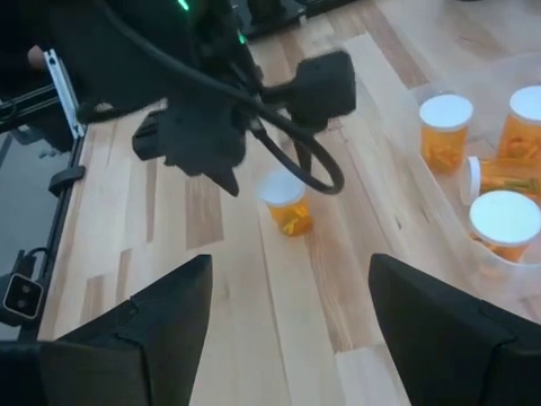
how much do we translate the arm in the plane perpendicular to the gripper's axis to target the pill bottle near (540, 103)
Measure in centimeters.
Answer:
Go 23 cm right and 3 cm up.
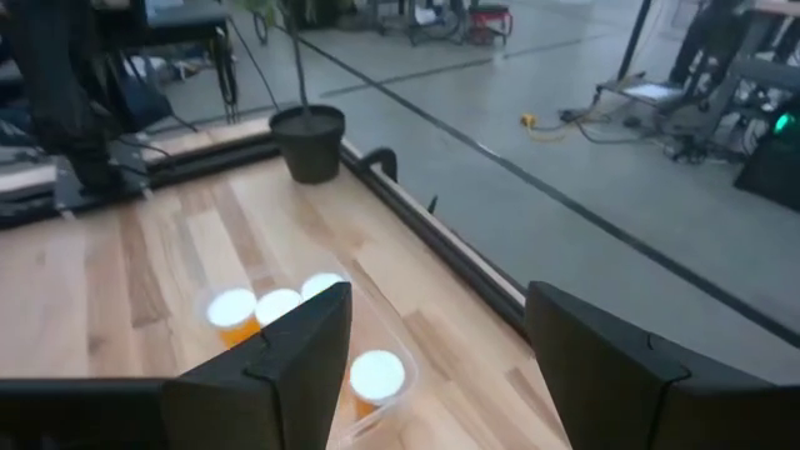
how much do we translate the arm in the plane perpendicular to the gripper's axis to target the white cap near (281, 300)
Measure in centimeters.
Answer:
Go 13 cm left and 15 cm down.
